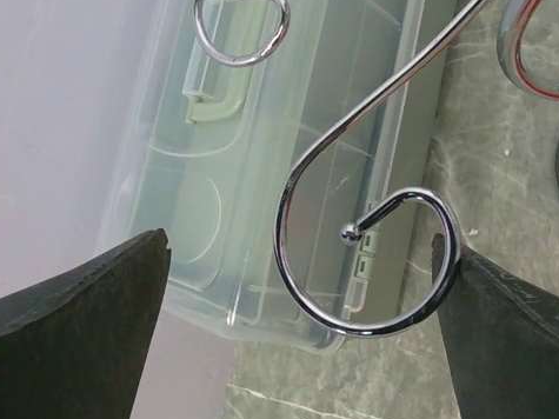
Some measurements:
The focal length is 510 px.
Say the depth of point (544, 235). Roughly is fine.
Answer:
0.40 m.
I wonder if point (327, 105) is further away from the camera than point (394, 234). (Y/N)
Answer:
N.
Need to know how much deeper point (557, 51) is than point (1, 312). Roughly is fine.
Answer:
0.33 m.
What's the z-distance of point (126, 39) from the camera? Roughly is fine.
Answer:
0.46 m.
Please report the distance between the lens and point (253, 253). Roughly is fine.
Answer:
0.34 m.
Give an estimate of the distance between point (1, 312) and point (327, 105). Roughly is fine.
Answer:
0.29 m.
